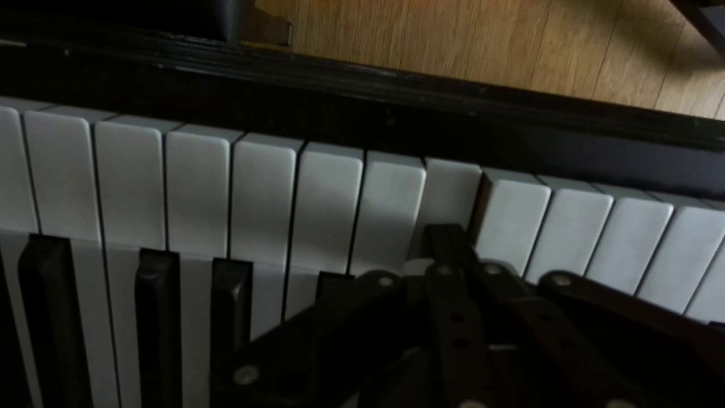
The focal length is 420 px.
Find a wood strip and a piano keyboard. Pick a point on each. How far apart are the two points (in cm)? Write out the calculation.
Wood strip: at (643, 41), depth ≈ 81.5 cm
Piano keyboard: at (179, 224), depth ≈ 15.6 cm
Gap in the image plane ≈ 69.7 cm
Depth gap = 81.5 − 15.6 = 65.9 cm
Total distance = √(gap in the image plane² + depth gap²) = √(69.7² + 65.9²) = 95.9 cm
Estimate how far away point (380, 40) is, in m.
0.812
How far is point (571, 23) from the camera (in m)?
0.803
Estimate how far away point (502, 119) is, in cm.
16.2
